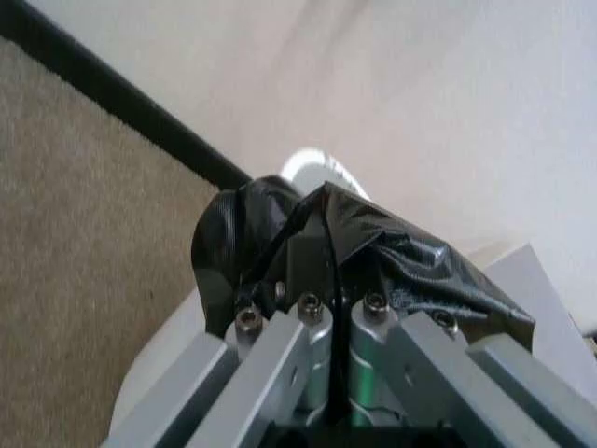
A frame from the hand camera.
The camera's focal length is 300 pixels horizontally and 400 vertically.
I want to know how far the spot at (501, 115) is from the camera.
56.7 cm from the camera.

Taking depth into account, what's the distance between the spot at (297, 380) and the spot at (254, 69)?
The distance is about 42.8 cm.

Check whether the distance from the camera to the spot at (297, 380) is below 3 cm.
no

